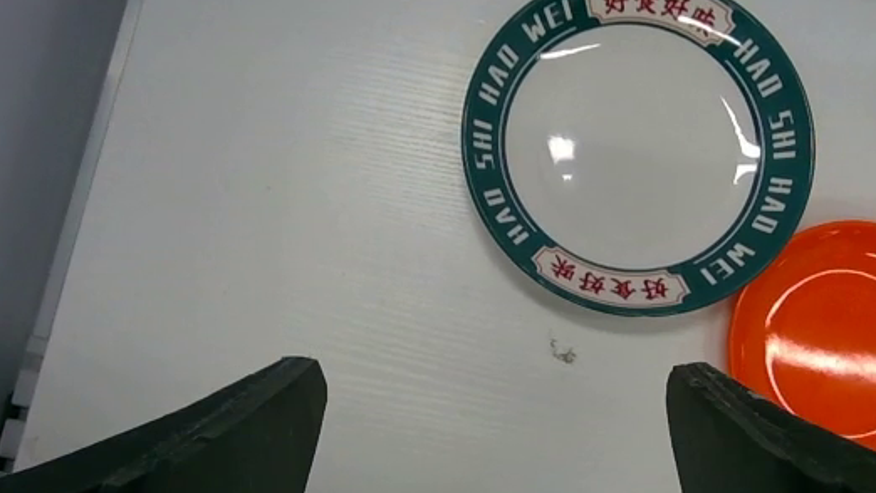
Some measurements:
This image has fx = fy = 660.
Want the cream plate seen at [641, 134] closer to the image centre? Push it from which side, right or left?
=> right
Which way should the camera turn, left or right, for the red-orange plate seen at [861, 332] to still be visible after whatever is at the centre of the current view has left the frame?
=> right
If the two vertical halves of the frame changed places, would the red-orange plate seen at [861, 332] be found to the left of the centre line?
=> yes
